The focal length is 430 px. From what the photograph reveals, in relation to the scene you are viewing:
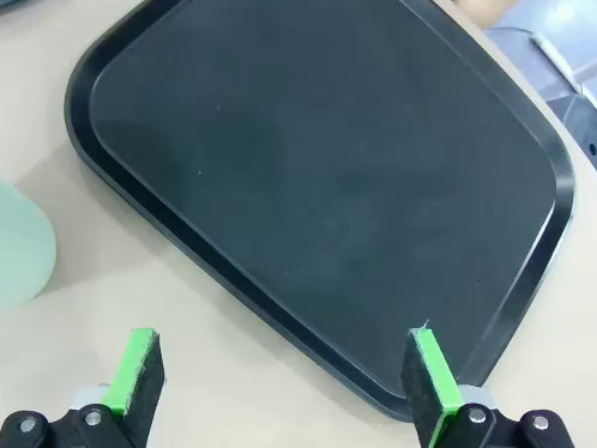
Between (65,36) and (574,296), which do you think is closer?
(65,36)

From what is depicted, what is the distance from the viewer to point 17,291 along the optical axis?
0.599ft

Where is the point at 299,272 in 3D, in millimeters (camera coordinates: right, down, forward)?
(0, 30, 267)

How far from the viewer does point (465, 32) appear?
1.007 feet

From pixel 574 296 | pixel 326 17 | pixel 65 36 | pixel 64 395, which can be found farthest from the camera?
pixel 574 296

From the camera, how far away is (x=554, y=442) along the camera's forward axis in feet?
0.263

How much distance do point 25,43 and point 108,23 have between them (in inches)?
2.45

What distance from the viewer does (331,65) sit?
0.942 ft

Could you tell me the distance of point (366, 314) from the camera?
0.273 m

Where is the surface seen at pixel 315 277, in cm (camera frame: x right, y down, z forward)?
(1.1, 3.3, 26.9)

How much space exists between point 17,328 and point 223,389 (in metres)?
0.137

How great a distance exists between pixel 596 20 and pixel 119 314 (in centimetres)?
226.3

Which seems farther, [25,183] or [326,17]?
[326,17]

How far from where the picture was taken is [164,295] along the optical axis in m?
0.249

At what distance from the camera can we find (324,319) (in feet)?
0.876

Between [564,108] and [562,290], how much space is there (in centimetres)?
86.3

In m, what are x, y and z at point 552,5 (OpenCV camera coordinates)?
(1.102, -0.948, 1.477)

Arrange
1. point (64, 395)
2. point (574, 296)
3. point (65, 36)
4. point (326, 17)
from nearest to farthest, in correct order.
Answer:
point (64, 395) → point (65, 36) → point (326, 17) → point (574, 296)

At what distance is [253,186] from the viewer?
26.6cm

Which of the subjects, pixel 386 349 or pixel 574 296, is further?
pixel 574 296

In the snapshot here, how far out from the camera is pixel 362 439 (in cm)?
26.7

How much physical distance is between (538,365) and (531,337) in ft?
0.091

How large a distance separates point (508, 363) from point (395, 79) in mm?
234
